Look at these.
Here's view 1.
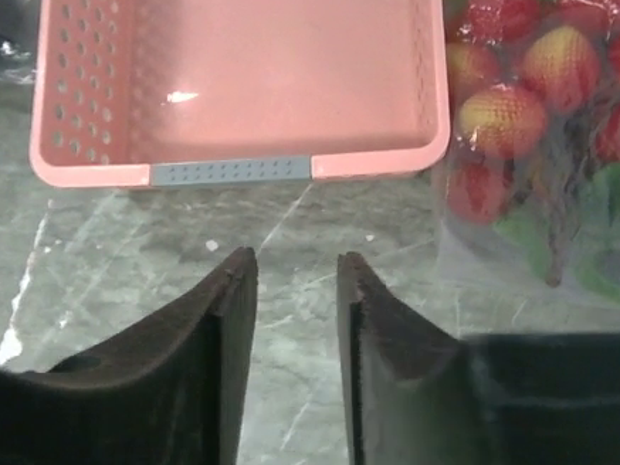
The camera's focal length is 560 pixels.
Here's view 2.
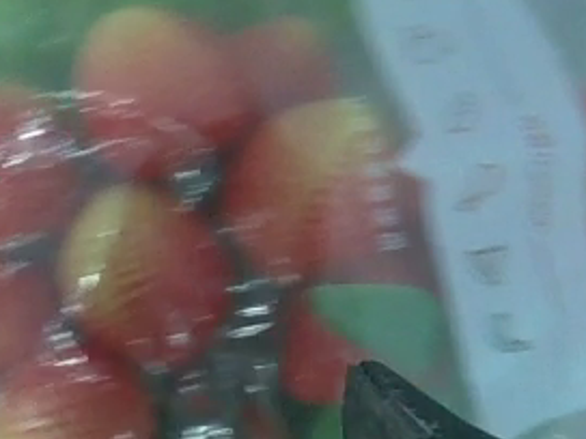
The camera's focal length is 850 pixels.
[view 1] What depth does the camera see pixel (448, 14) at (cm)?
29.1 centimetres

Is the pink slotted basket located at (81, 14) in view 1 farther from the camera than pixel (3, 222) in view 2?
Yes

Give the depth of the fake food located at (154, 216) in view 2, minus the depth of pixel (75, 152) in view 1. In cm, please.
-13.9 centimetres

